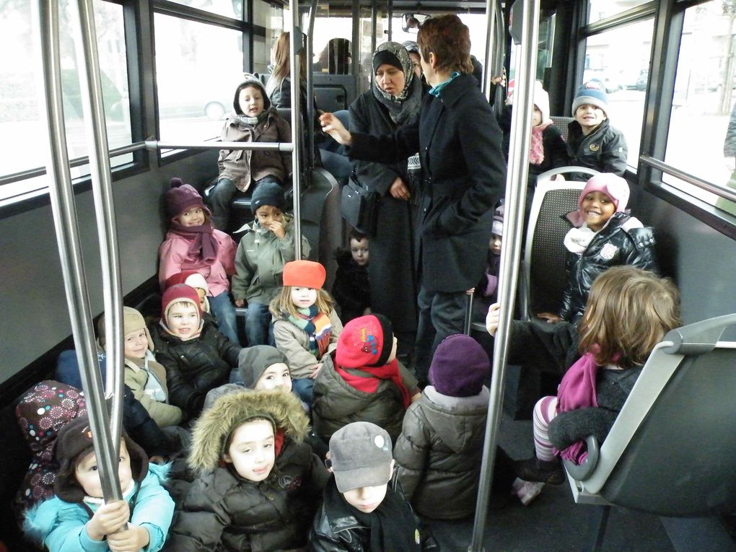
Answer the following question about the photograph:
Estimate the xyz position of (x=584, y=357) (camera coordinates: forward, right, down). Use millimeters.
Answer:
(1719, 567, 214)

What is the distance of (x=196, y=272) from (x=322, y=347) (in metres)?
0.86

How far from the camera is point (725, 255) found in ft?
7.82

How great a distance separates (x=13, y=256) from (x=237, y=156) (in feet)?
6.11

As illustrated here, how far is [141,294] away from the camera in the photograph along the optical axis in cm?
318

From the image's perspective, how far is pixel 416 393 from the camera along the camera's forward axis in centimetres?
256

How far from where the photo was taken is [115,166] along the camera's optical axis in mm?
3252

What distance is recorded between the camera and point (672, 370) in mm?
1285

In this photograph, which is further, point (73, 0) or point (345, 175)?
point (345, 175)

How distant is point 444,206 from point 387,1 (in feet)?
12.6

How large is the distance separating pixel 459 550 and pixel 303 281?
1224 mm

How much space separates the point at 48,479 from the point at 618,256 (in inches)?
84.9

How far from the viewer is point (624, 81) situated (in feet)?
13.7

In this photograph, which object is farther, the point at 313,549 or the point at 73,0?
the point at 313,549

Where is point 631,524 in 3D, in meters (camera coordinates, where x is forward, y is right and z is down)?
(2.16, 0.87, 0.82)

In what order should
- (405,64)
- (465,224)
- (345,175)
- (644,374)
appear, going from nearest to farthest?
(644,374) → (465,224) → (405,64) → (345,175)

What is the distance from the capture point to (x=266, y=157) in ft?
12.9

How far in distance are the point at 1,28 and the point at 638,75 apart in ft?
10.7

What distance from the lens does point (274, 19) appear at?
6.02 meters

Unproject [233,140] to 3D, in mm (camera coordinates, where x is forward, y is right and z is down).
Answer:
(3914, -804, -810)

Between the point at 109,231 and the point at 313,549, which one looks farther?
the point at 313,549

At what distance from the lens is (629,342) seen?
5.29 feet

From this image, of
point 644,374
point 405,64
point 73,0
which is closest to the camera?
point 73,0
